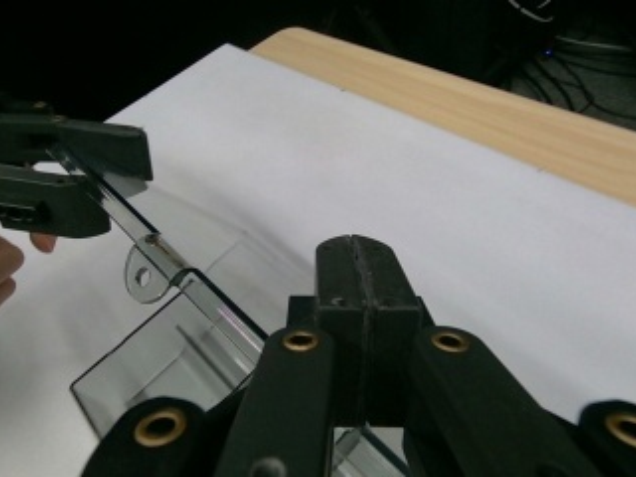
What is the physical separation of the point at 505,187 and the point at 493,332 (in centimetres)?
11.5

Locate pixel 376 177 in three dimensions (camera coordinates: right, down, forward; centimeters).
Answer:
(4.6, -4.8, 34.1)

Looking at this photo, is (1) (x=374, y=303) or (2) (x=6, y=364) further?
(2) (x=6, y=364)

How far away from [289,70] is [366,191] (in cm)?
21.0

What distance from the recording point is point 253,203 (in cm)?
35.0

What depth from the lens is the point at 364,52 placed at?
1.648 feet

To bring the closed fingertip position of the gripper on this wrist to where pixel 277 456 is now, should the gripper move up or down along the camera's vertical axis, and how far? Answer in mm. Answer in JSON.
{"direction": "down", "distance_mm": 19}

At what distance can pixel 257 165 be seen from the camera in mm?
378

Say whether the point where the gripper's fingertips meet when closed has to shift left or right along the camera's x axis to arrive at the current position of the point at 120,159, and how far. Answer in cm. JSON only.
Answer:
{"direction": "left", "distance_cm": 9.5}

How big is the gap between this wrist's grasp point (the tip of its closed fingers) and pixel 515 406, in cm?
6.0

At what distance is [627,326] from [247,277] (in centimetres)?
22.8

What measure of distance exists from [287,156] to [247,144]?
4.7 cm

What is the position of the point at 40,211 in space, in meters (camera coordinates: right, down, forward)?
(-0.092, -0.009, 0.140)

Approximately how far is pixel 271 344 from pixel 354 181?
281 millimetres

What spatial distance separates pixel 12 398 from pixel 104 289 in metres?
0.09

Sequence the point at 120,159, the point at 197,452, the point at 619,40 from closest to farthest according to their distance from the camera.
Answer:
the point at 197,452, the point at 120,159, the point at 619,40

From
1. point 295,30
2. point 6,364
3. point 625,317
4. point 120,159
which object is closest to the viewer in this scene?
point 120,159

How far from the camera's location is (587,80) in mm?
1408

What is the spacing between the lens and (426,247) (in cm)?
29.2

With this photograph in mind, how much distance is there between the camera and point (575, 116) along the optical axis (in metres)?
0.37

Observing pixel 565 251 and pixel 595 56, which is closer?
pixel 565 251

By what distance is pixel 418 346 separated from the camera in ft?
0.24

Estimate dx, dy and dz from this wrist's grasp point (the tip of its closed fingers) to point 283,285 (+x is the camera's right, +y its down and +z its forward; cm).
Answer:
(-2.9, 2.5, 18.2)

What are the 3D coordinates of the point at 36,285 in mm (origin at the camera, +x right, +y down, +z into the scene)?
(-227, 38, 340)

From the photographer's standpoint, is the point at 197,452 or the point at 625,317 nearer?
the point at 197,452

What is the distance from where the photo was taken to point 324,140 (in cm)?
38.2

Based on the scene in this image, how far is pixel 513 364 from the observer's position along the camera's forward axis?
0.769ft
